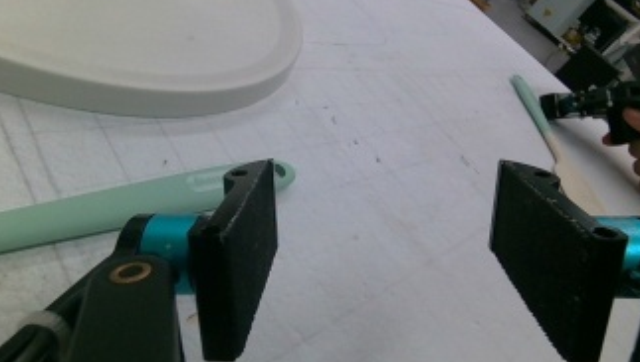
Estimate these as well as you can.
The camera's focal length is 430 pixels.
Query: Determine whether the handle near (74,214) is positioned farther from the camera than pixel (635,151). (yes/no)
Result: no
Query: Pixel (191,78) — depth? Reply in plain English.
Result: The estimated depth of pixel (191,78) from the camera is 0.172 meters.
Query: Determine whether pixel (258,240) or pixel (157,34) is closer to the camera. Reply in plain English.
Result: Between pixel (258,240) and pixel (157,34), the lens is nearest to pixel (258,240).
